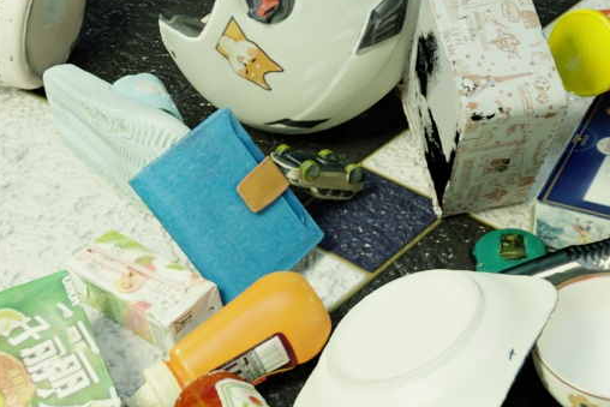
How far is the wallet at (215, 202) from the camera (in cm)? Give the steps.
Endpoints: (186, 134), (292, 269)
Physical size ≈ 13.1 cm
Size in pixels = √((292 - 186)² + (269 - 134)²) = 172 px
Focal length ≈ 1100 px
Distance = focal length · physical size / size in pixels = 1100 · 13.1 / 172 = 83.8 cm
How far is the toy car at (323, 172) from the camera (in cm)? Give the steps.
Endpoints: (273, 150), (361, 192)
Physical size ≈ 8.0 cm
Size in pixels = √((361 - 273)² + (192 - 150)²) = 98 px
Distance = focal length · physical size / size in pixels = 1100 · 8.0 / 98 = 89.8 cm
